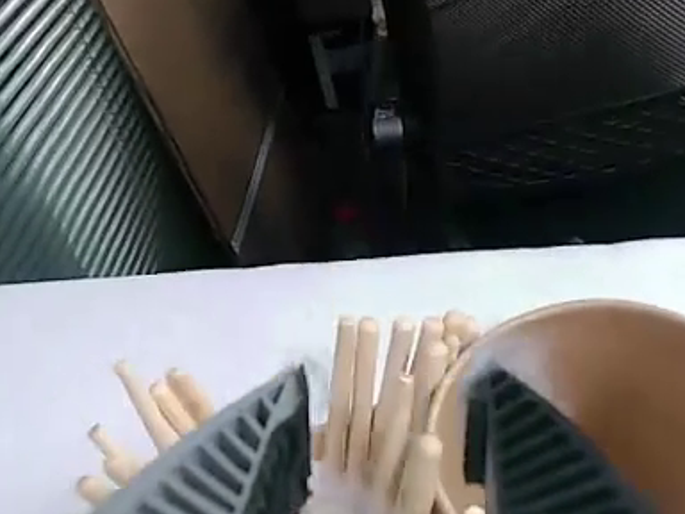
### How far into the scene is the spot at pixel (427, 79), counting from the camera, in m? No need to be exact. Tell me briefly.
From the viewpoint of this photo, the spot at pixel (427, 79) is 0.66 m away.

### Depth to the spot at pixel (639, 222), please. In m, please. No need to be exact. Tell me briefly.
Along the camera's viewing axis, the spot at pixel (639, 222) is 0.73 m out.

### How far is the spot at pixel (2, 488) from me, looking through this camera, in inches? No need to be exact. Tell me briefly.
In this image, the depth of the spot at pixel (2, 488) is roughly 16 in.

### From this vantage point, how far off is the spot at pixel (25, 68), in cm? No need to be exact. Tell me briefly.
Measured from the camera, the spot at pixel (25, 68) is 86 cm away.

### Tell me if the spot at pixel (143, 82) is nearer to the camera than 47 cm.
No

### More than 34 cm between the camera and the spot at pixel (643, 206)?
Yes

